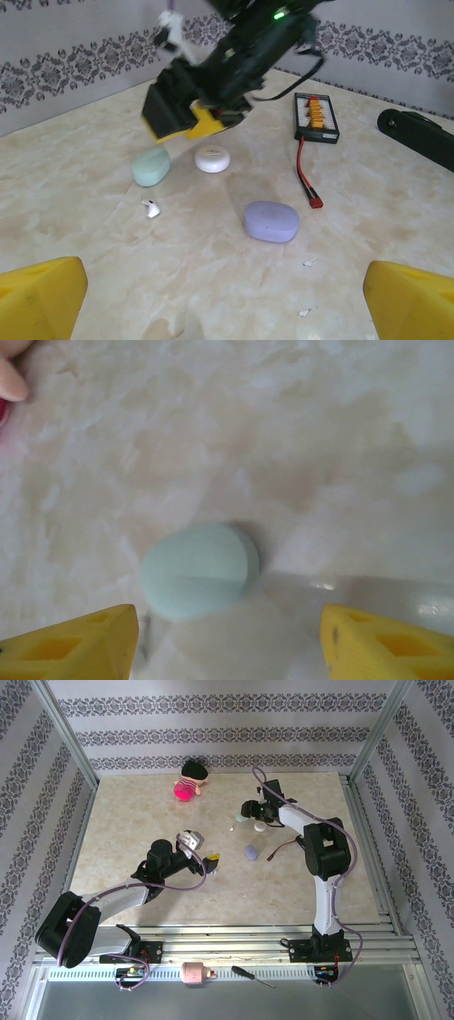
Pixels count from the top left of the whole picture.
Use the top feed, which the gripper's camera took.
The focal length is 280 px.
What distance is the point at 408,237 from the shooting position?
0.305m

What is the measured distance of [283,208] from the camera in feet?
0.986

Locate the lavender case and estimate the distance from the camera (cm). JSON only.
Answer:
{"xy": [271, 220], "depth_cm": 29.1}

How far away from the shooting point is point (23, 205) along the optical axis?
33.7cm

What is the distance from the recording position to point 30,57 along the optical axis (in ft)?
1.437

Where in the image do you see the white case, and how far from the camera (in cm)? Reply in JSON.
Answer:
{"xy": [212, 158], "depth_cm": 37.9}

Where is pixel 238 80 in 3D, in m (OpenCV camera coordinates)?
(0.016, -0.091, 0.277)

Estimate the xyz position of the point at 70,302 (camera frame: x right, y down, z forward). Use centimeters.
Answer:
(-4.8, 4.1, 8.7)

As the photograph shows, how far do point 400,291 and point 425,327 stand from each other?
10 millimetres

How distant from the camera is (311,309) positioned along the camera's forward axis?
0.247 m

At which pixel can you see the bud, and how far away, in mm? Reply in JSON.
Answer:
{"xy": [153, 210], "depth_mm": 321}

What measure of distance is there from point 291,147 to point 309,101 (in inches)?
5.11

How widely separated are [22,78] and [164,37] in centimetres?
28.0

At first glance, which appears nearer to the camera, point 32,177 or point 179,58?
point 179,58

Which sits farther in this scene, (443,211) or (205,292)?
(443,211)

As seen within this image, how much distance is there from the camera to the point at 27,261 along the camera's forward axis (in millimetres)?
279

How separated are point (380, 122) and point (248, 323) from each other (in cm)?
40.0

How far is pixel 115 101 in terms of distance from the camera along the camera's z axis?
1.801 feet

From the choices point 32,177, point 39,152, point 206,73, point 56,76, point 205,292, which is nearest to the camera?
point 205,292

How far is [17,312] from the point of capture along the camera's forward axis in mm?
64
